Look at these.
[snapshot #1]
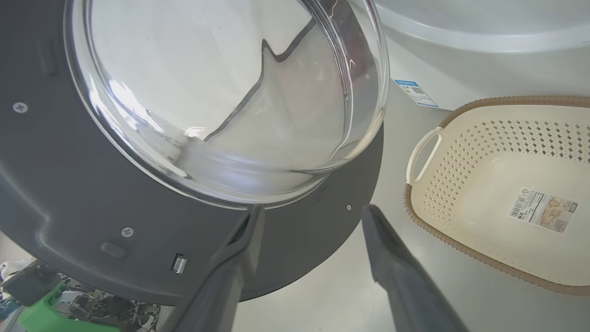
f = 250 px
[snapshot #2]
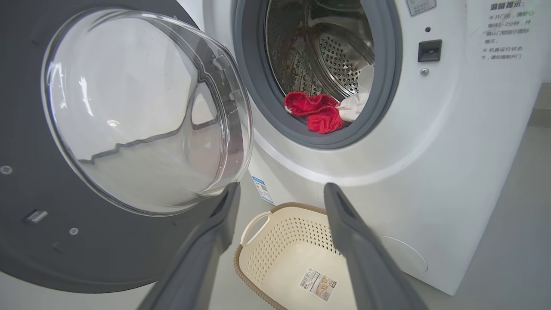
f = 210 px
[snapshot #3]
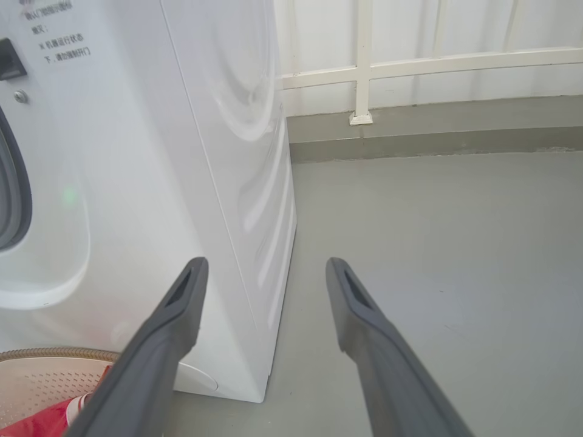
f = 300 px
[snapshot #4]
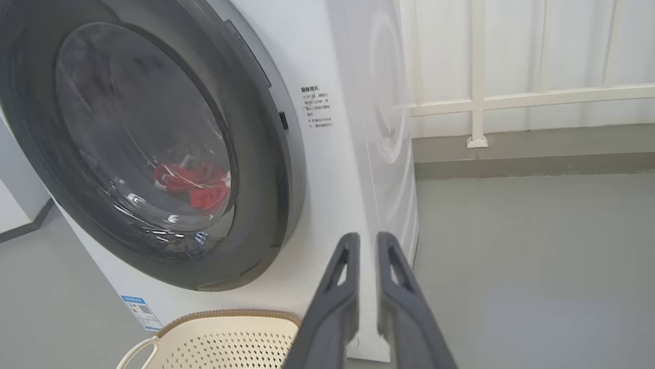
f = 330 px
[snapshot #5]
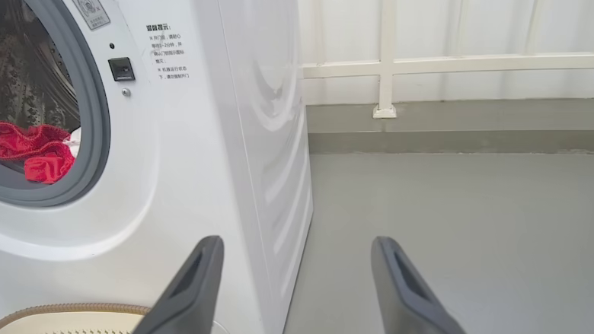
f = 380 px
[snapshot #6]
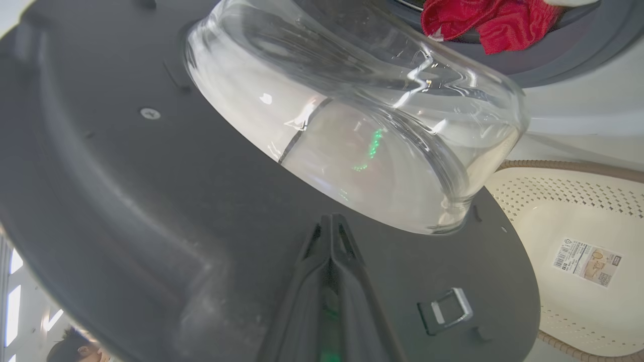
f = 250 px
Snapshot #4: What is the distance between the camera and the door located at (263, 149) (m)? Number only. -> 0.344
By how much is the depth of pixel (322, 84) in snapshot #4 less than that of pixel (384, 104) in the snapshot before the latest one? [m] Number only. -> 0.717
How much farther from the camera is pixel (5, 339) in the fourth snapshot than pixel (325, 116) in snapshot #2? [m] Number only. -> 0.398
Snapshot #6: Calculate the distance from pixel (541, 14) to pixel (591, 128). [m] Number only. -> 0.126
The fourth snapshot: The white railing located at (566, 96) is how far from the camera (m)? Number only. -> 0.902
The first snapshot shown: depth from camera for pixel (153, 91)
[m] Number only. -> 0.183
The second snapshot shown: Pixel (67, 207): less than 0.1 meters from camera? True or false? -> False
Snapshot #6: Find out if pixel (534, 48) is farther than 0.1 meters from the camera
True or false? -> True
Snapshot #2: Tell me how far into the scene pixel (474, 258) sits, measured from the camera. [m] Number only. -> 0.293
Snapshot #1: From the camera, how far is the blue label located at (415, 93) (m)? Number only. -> 0.515
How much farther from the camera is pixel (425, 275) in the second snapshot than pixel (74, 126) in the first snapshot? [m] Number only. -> 0.201
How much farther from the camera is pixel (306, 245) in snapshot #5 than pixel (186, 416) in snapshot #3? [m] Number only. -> 0.363
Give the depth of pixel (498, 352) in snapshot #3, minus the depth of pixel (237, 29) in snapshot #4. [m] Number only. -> 0.106
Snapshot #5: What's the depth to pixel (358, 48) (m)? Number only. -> 1.018
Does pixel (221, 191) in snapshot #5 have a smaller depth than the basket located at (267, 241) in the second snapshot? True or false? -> True
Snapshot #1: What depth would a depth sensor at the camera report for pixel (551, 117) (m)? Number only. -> 0.297
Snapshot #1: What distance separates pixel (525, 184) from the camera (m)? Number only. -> 0.371
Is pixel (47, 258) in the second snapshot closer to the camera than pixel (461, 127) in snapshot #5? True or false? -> True
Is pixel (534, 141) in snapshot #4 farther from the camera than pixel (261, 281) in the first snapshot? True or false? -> True
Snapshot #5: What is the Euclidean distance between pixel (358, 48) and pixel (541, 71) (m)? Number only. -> 0.522
